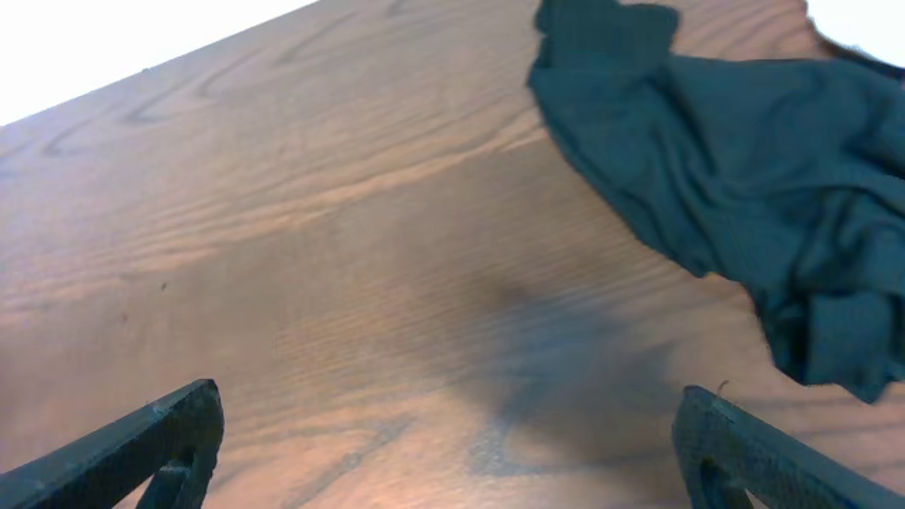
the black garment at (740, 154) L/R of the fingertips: right
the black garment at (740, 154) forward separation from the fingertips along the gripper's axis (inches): 7.7
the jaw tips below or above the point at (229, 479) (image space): above
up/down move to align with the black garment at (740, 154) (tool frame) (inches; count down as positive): -0.5
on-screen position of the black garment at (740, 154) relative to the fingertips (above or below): above
